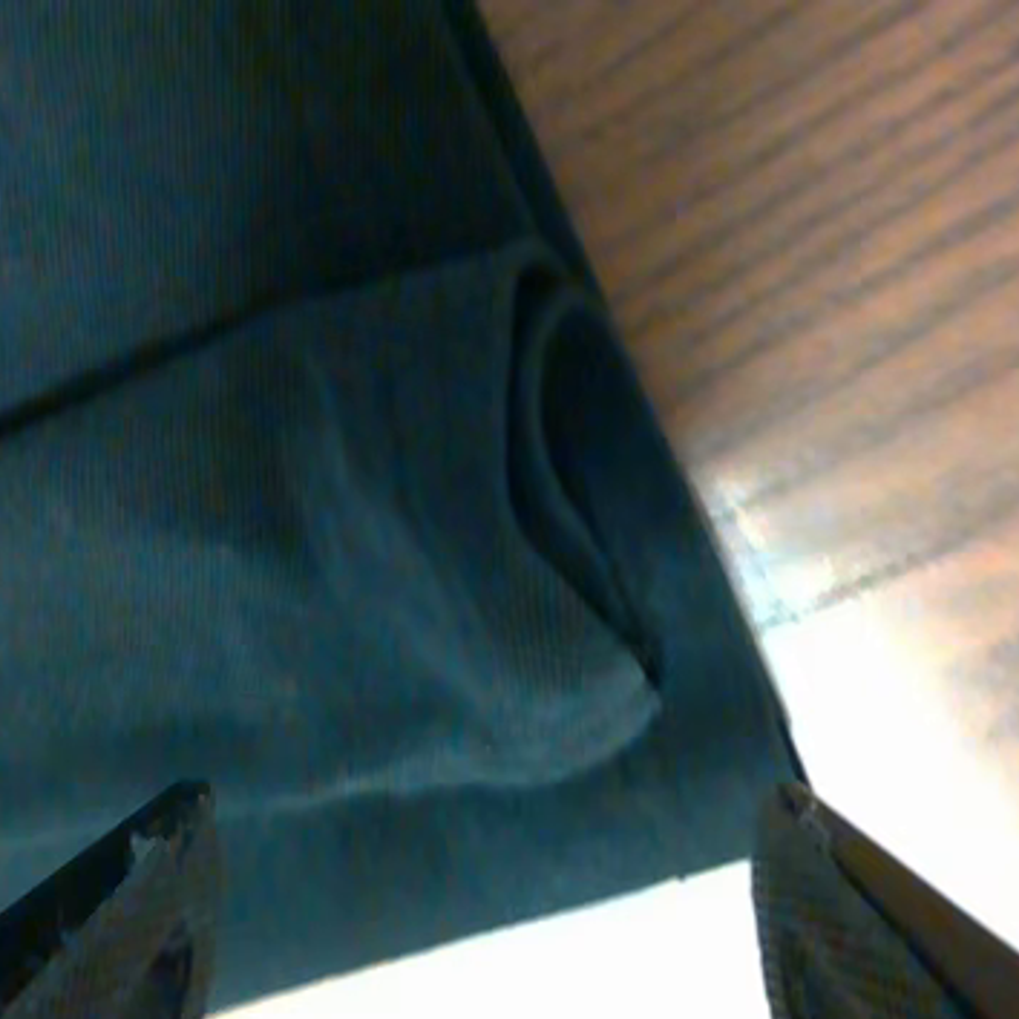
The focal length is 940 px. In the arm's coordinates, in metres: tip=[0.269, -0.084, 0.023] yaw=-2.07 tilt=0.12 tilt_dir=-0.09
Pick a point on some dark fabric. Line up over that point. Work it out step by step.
Dark fabric: at (272, 548)
Where the gripper would land: (494, 710)
Offset right in the picture ≈ -0.029 m
Offset up in the picture ≈ 0.020 m
Picture right, in the arm's axes = (cos(yaw), sin(yaw)) = (cos(-2.07), sin(-2.07)) = (-0.479, -0.878)
Picture up, in the arm's axes = (-sin(yaw), cos(yaw)) = (0.878, -0.479)
Move = offset right × picture right + offset up × picture up = -0.029 × (-0.479, -0.878) + 0.020 × (0.878, -0.479) = (0.031, 0.016) m
Goal = tip + move = (0.269, -0.084) + (0.031, 0.016) = (0.300, -0.068) m
Distance to move = √(0.031² + 0.016²) = 0.035 m
Already lined up (within 0.02 m)? 0.035 ≥ 0.02, so no
